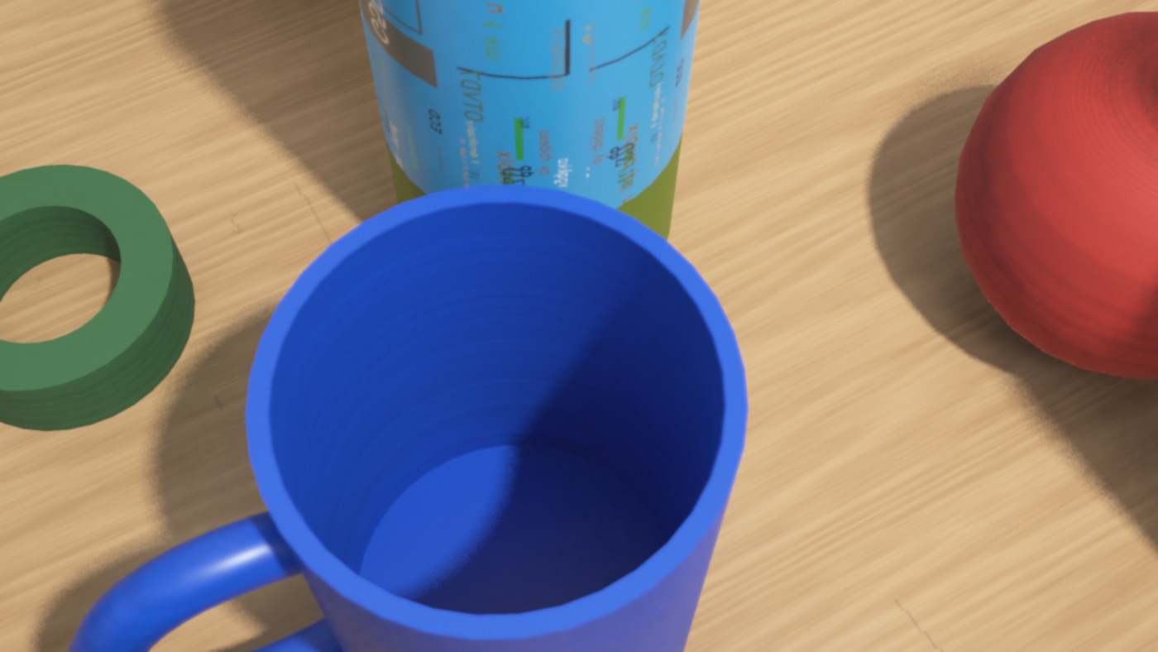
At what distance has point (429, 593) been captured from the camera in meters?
0.259

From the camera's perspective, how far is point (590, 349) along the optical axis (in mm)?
230

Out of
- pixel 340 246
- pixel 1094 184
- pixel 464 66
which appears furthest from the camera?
pixel 1094 184

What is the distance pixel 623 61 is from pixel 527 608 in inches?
4.11

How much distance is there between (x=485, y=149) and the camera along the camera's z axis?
23.4 cm

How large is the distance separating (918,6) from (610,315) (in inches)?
6.34

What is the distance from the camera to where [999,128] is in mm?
257

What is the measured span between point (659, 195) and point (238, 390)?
9.6cm

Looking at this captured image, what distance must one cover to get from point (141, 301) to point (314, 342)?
88 millimetres

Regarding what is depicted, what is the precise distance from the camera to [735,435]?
17.9cm

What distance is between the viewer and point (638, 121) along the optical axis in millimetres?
237

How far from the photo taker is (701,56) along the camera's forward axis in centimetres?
32.6

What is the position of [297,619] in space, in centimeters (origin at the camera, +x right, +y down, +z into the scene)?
(-5.4, 5.6, 26.0)

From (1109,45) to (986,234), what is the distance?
40 millimetres

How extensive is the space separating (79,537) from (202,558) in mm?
99

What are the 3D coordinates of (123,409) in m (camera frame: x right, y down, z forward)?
(-0.093, 0.017, 0.280)

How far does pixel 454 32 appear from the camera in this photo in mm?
209

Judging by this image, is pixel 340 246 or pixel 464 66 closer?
pixel 340 246

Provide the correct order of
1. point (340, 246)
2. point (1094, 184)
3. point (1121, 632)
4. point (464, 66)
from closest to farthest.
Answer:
point (340, 246) → point (464, 66) → point (1094, 184) → point (1121, 632)

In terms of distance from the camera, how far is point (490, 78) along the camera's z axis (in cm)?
21.7

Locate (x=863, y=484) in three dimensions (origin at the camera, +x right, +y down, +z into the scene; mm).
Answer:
(57, 32, 274)

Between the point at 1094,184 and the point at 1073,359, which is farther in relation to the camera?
the point at 1073,359
